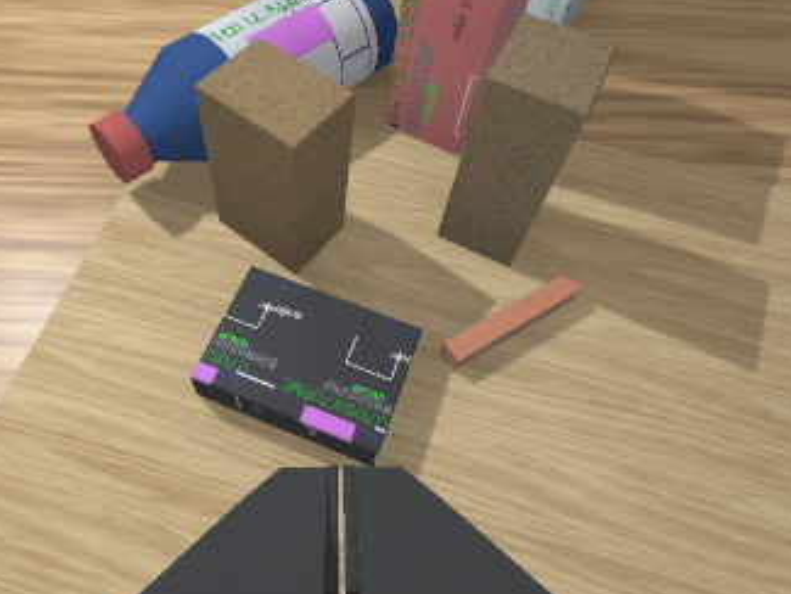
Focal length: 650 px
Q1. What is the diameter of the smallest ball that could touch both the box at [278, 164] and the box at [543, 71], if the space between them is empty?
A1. 2 in

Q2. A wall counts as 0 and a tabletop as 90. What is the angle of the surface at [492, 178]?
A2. 0°

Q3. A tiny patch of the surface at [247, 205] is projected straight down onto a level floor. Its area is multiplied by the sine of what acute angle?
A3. 0°

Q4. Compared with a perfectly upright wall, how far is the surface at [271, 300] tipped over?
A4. 90°

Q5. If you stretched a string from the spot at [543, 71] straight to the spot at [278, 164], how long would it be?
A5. 4 in

